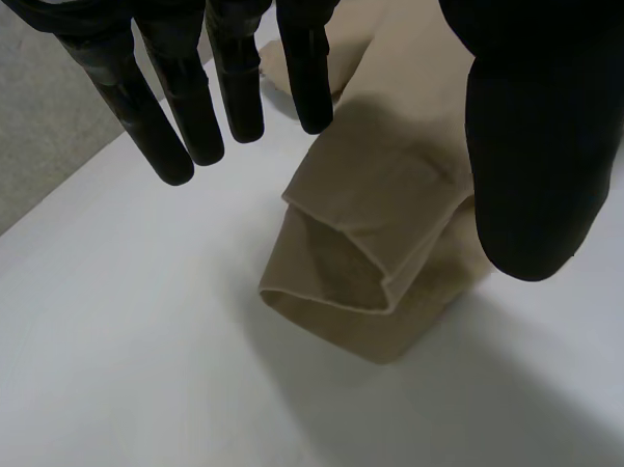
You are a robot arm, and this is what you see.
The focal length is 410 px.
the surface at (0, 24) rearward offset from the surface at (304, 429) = 329 millimetres
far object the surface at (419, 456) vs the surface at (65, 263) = the surface at (65, 263)
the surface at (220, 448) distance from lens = 168 millimetres
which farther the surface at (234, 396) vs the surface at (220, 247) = the surface at (220, 247)
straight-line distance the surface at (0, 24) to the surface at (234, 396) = 556 millimetres
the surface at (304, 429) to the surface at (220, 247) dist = 137 millimetres
